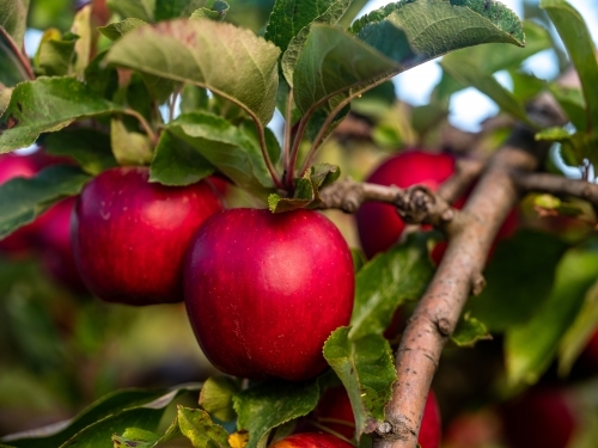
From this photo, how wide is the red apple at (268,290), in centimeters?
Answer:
The red apple at (268,290): about 7.5 cm.
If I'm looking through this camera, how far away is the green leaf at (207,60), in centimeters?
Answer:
The green leaf at (207,60) sits about 45.5 cm away.
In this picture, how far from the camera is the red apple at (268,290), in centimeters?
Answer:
Approximately 48.1 cm.
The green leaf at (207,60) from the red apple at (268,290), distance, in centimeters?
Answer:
Around 10.3 cm.
